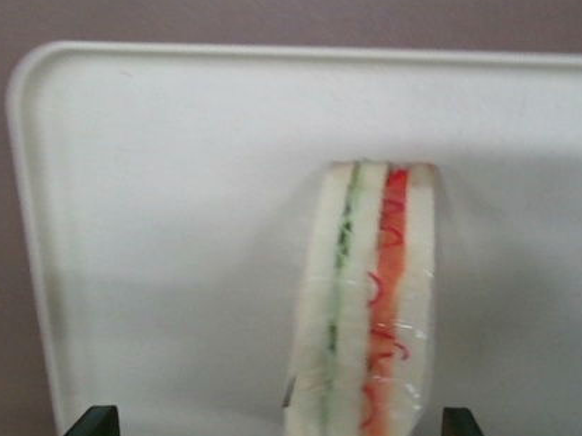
[request] Report the point-to-point distance between the surface at column 411, row 319 and the surface at column 461, row 158. (in cm)
[reply] Approx. 9.7 centimetres.
[request] Is it more than 40 centimetres from the camera to the cream tray at column 153, row 246? If something is missing from the image, reply "can't see it".
[reply] No.
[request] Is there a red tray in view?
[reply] No.
